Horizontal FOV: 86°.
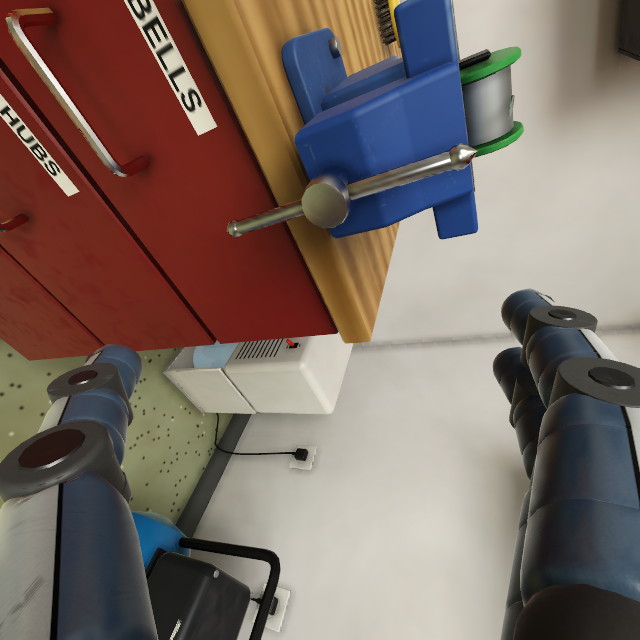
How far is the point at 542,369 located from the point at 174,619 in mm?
843

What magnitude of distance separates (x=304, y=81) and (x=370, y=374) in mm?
1170

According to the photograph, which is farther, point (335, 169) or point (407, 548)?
point (407, 548)

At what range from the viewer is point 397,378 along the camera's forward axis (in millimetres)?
1285

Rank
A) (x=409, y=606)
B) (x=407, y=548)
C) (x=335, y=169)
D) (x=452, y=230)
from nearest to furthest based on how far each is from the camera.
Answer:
(x=335, y=169) → (x=452, y=230) → (x=409, y=606) → (x=407, y=548)

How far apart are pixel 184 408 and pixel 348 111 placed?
124.5 centimetres

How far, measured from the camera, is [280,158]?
0.913 feet

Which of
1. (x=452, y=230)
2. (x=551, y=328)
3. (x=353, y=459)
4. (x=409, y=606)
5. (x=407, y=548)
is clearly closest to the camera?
(x=551, y=328)

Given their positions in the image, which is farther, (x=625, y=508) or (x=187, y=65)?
(x=187, y=65)

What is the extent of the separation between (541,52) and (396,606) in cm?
125.5

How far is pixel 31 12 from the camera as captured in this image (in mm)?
246

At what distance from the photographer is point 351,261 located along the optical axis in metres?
0.365

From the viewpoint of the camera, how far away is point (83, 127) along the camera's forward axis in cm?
27.2

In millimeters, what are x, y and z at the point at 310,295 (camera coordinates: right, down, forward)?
(-11, -28, 386)

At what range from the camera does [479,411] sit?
3.498ft

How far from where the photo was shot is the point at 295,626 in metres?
0.832

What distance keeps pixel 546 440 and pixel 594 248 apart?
1.169m

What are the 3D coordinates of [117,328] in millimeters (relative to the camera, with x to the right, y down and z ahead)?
(-326, 14, 553)

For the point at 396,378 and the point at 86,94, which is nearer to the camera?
the point at 86,94

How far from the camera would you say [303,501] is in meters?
1.063

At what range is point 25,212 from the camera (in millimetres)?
426

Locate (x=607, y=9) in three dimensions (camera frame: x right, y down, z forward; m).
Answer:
(0.549, -0.593, 0.655)
